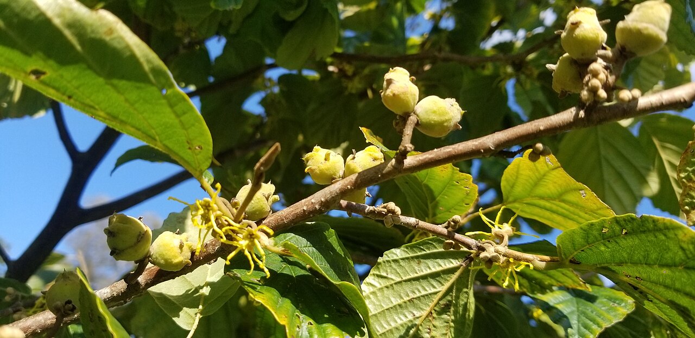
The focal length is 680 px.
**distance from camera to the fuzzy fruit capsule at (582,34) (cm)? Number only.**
16

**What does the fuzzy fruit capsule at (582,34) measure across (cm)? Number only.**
1

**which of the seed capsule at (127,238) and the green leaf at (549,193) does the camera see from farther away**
green leaf

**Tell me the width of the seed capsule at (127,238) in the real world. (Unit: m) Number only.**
0.01

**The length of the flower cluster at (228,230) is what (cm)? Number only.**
3

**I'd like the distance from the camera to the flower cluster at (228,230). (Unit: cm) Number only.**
16

